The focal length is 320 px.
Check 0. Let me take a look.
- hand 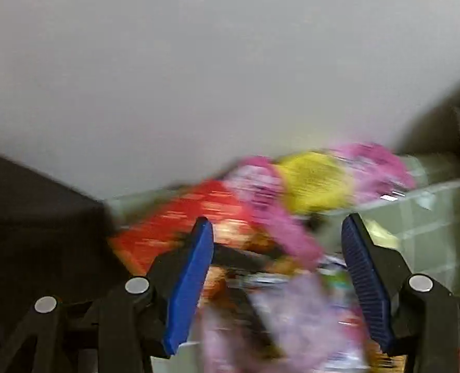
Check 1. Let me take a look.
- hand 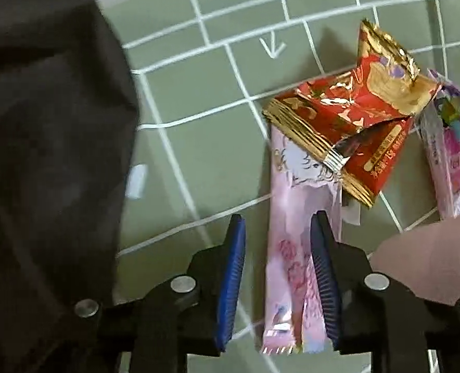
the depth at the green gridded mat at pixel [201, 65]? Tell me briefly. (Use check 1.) 0.156 m.
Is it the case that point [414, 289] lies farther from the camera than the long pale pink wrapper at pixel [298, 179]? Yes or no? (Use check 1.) no
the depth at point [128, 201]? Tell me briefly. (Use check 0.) It's 0.249 m away.
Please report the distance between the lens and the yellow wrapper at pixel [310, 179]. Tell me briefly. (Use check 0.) Looks like 0.243 m.
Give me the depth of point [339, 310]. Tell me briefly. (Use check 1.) Estimated at 0.075 m.
